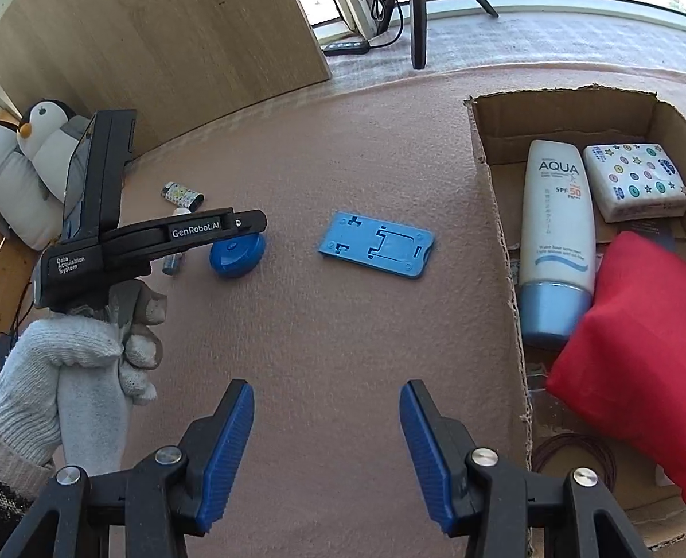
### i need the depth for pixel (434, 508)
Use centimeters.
about 7.0cm

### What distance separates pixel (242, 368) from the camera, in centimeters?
about 23.7cm

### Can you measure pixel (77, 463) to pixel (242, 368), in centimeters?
about 13.5cm

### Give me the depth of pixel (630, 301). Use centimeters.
about 12.2cm

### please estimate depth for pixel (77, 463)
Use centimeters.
about 14.5cm

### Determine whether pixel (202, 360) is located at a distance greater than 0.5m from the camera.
no

